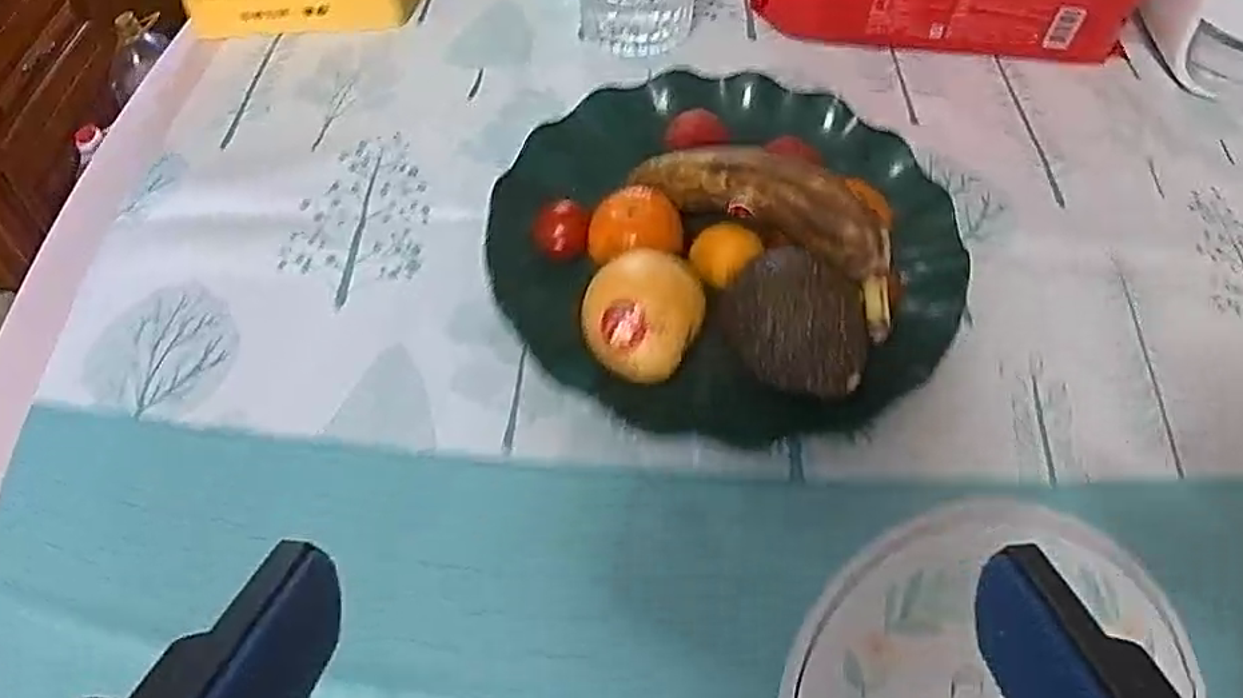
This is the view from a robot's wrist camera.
Q: In top-left-origin pixel coordinates, would checking whether the y of the dark avocado is below the y of the browned banana numerically return true?
A: no
Q: With x increasing rightward, is the step dx from the green plate at (x=928, y=278) to the image centre positive?
A: no
Q: Does the part of the green plate at (x=928, y=278) lie within pixel columns 0 to width / 2?
A: no
